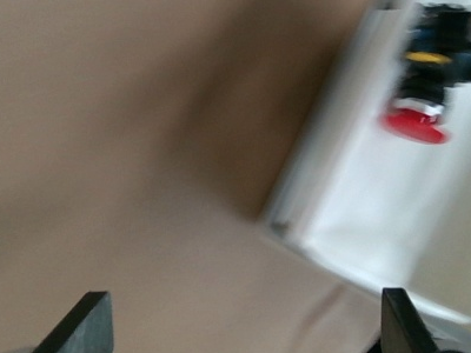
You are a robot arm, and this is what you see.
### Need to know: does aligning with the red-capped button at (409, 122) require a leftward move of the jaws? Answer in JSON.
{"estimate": false}

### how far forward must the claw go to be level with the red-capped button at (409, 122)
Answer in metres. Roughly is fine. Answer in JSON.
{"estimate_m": 0.16}

